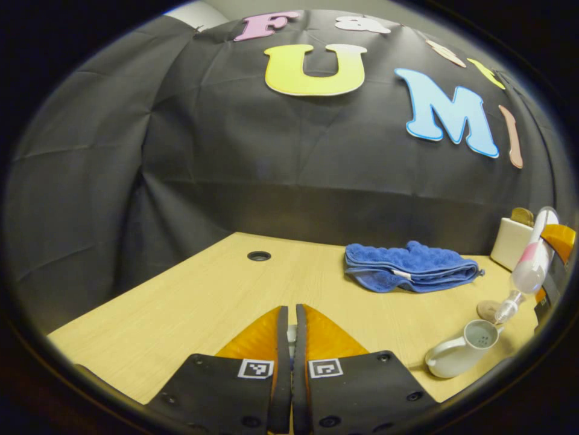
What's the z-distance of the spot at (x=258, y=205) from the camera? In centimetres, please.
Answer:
58.1 cm
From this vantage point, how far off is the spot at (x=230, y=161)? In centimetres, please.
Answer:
54.6 cm
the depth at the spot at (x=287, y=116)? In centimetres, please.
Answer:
48.7 cm
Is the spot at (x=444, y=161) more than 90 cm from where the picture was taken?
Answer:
nope
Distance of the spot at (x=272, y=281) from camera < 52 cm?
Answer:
yep
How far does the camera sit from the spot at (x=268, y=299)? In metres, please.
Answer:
0.313 m
